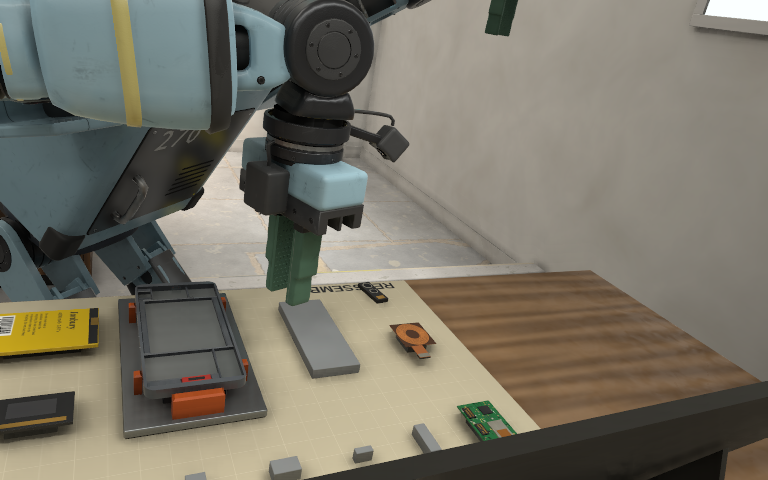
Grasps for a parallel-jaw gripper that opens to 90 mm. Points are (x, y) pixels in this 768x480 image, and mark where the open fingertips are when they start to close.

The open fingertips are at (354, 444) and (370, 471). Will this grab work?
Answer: Yes

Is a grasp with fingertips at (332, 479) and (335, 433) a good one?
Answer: No

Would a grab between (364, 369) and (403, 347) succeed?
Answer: No

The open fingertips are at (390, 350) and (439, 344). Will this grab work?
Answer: Yes

